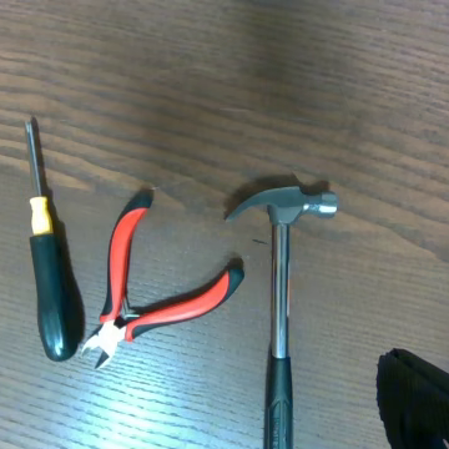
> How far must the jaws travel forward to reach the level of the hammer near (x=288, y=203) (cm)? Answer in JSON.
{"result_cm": 15.4}
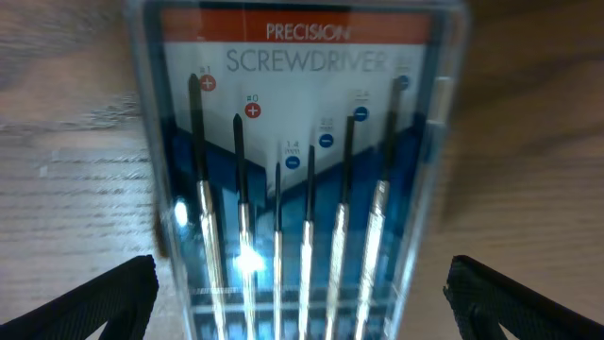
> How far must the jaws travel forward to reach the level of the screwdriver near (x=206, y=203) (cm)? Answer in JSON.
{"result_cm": 0.8}
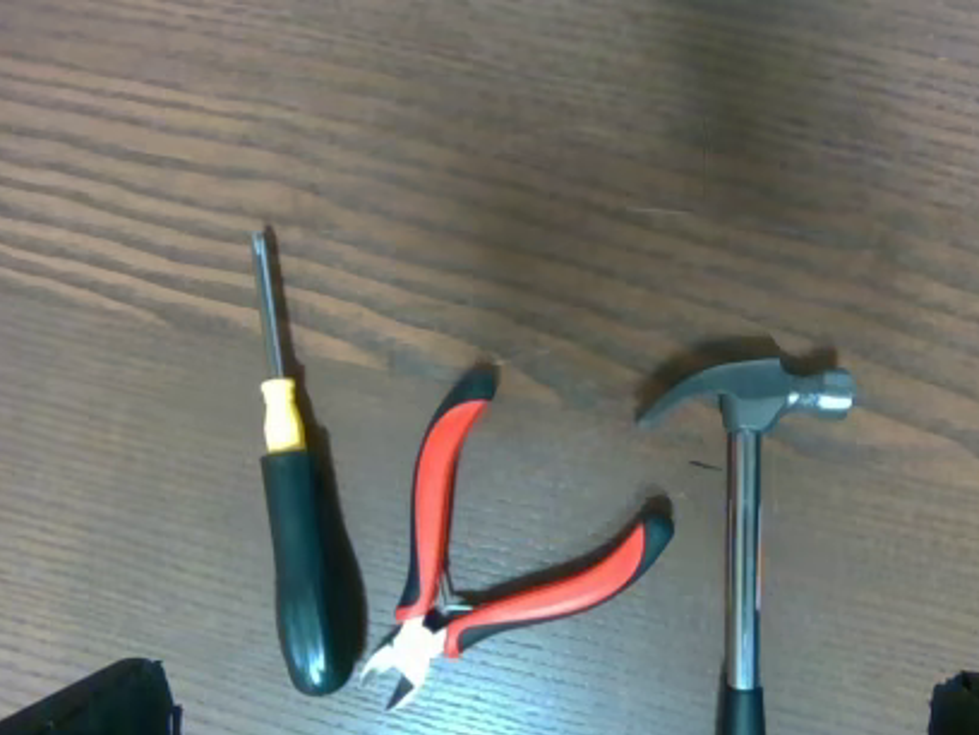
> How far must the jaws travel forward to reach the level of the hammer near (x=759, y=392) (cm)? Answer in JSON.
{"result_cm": 15.4}
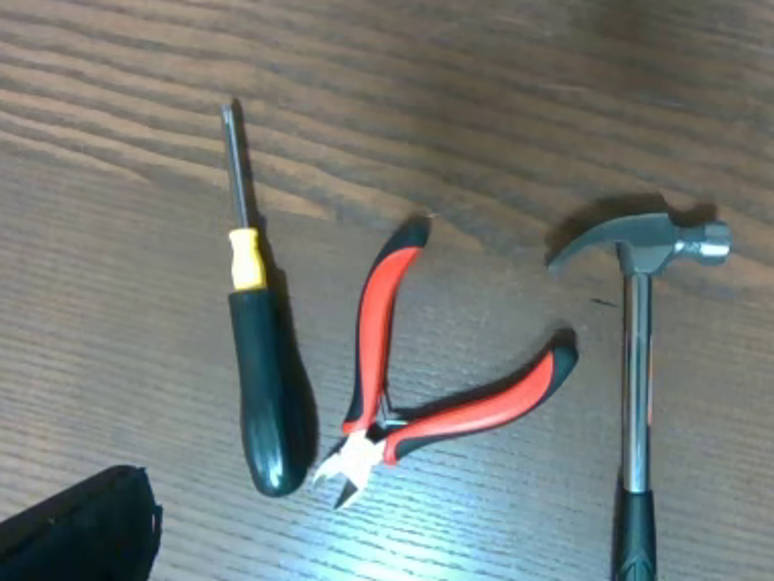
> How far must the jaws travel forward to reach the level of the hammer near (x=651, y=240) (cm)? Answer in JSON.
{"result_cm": 15.4}
